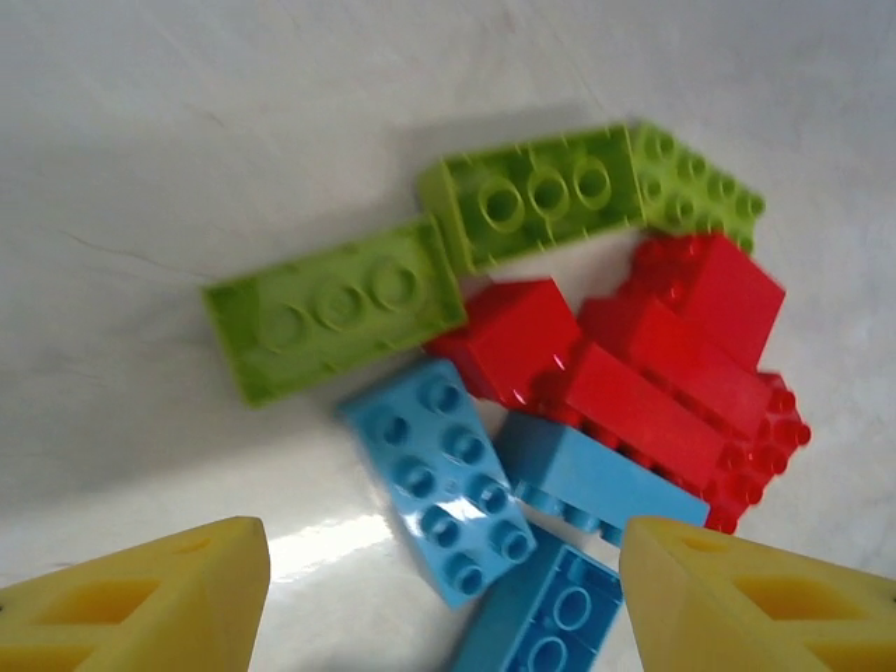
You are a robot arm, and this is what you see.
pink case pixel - not in frame
